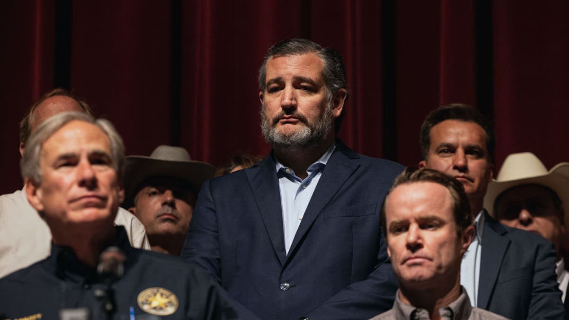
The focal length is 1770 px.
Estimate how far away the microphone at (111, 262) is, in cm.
344.1
